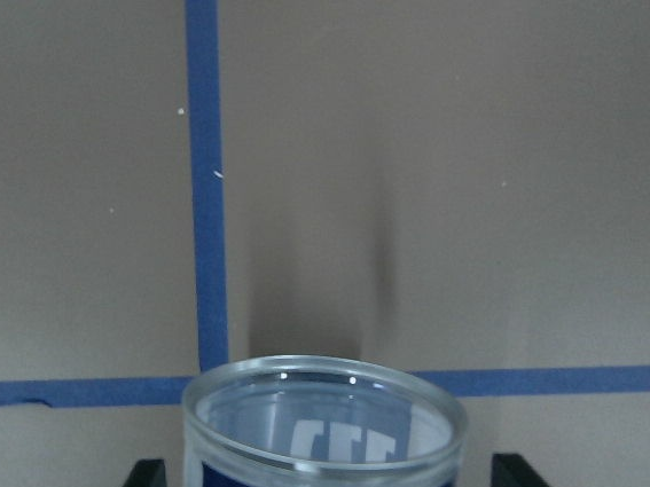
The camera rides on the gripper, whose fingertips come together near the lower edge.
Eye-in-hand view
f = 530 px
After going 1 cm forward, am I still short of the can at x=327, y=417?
yes
